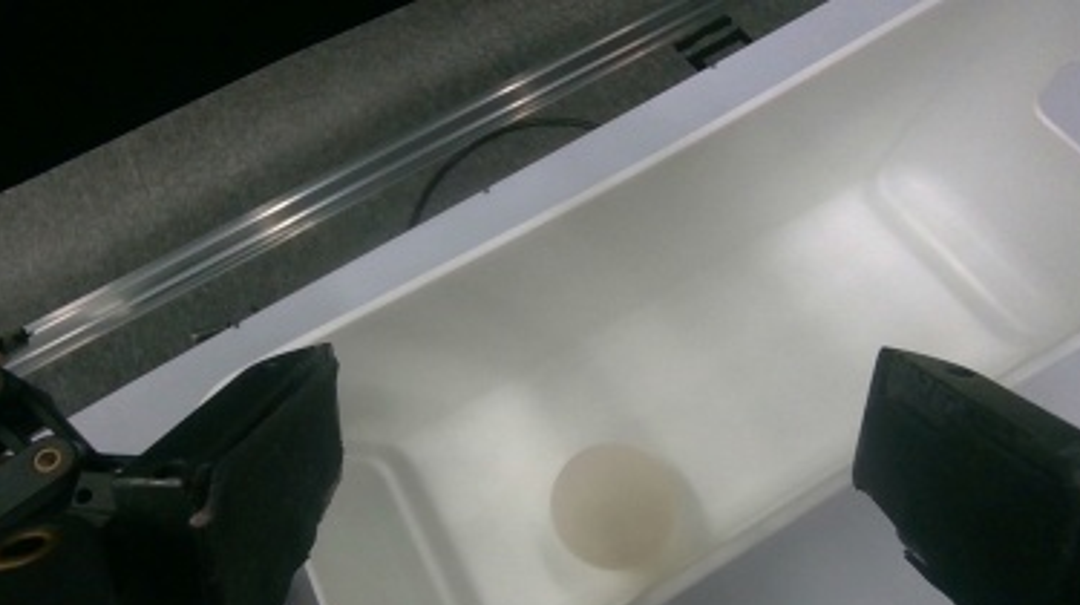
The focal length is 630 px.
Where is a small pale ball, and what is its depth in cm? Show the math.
Pixel: (612, 505)
Edge pixels: (551, 507), (675, 507)
Size in the image = 675 - 551 = 124 px
True size ~ 4.5 cm
Distance = focal length * true size / size in the image = 630 * 4.5 / 124 = 22.9 cm
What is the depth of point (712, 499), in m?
0.223
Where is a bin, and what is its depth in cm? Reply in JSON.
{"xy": [793, 289], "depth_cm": 24.8}
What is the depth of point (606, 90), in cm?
117.9
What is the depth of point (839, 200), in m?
0.254
